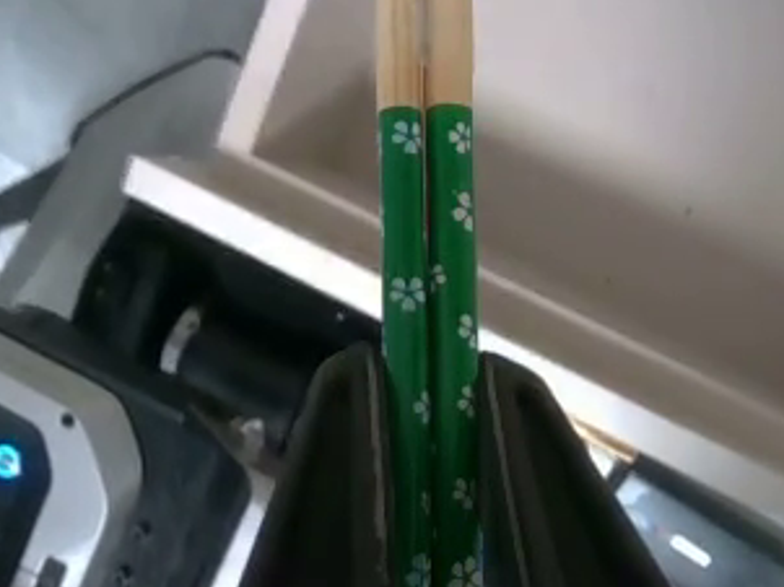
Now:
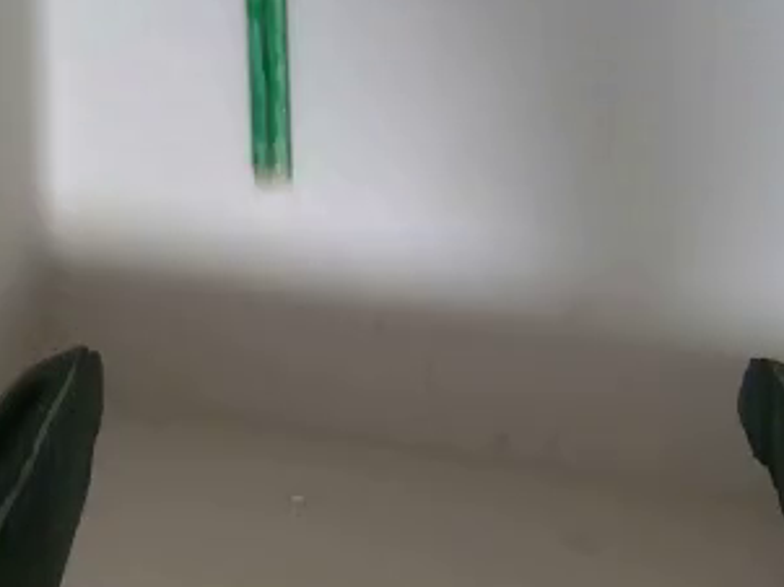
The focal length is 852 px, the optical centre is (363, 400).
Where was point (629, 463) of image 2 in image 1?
[689, 330]
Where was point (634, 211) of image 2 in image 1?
[748, 159]
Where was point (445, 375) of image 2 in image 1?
[589, 232]
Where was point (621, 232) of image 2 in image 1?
[735, 170]
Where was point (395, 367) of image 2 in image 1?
[558, 217]
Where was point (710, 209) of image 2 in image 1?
out of view
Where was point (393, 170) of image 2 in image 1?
[605, 85]
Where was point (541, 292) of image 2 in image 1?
[671, 194]
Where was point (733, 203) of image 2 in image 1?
out of view
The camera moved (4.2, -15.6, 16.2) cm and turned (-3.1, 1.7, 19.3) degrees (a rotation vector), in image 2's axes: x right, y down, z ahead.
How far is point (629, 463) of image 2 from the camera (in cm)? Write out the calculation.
Same point in image 1: (689, 330)
Lens distortion: small
Without the rotation = (689, 330) rotated by (3.1, -1.7, -19.3) degrees = (615, 185)
Shift in y = 185 - 463 = -278 px
Pixels from centre = 185 - 400 = -215 px
Depth = (focal length * move down - pixels from centre * move ahead) / shift = (852 * (-15.6) - (-215) * 16.2) / (-278) = (-13291.2 - (-3483)) / (-278) = -9808.2 / (-278) = 35.3 cm
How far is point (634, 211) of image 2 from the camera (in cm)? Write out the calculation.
Same point in image 1: (748, 159)
Lens distortion: small
Without the rotation = (748, 159) rotated by (3.1, -1.7, -19.3) degrees = (617, 1)
Shift in y = 1 - 211 = -210 px
Pixels from centre = 1 - 400 = -399 px
Depth = (focal length * move down - pixels from centre * move ahead) / shift = (852 * (-15.6) - (-399) * 16.2) / (-210) = (-13291.2 - (-6463.8)) / (-210) = -6827.4 / (-210) = 32.5 cm
